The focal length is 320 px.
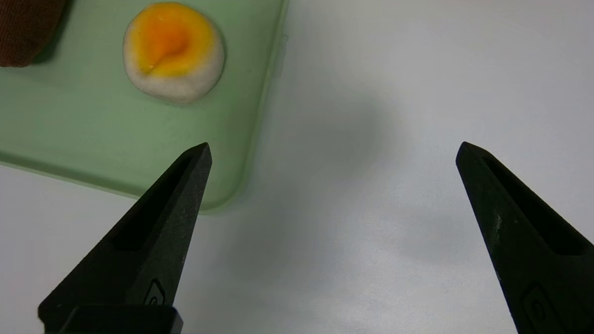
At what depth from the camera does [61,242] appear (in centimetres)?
25.2

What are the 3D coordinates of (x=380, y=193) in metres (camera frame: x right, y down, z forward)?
(0.059, 0.019, 0.227)

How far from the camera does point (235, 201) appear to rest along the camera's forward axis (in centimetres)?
23.8

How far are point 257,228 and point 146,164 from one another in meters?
0.097

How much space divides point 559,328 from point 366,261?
16.8cm

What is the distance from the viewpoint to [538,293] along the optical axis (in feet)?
0.228

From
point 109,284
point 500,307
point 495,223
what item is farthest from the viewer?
point 500,307

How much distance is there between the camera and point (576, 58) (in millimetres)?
214

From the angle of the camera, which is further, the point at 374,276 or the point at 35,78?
the point at 35,78

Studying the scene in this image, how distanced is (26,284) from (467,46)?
377mm

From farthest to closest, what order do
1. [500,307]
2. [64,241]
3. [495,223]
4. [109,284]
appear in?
1. [64,241]
2. [500,307]
3. [495,223]
4. [109,284]

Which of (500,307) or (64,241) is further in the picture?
(64,241)

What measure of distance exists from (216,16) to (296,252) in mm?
183

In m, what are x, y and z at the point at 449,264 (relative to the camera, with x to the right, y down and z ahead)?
(0.107, 0.068, 0.221)

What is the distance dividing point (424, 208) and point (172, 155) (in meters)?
0.187

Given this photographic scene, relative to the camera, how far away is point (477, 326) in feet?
0.718

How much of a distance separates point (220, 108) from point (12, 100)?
0.551ft

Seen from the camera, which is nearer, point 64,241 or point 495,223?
point 495,223

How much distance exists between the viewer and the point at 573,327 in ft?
0.195

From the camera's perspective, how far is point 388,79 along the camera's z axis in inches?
8.95

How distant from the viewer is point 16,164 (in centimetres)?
25.5

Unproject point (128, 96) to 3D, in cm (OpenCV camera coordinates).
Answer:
(-12.7, -5.4, 24.6)

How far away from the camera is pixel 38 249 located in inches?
10.00
